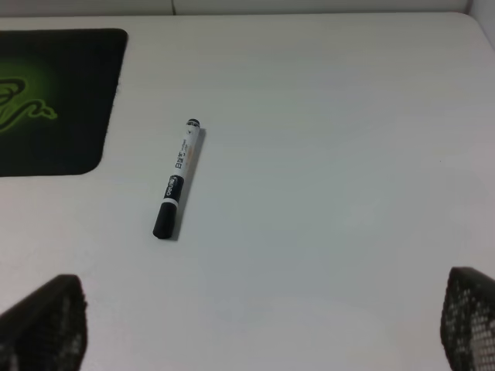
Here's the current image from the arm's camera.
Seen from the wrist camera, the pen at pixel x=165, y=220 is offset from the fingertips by 0.075 metres to the left.
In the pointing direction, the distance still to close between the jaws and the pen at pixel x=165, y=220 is 0.274 metres.
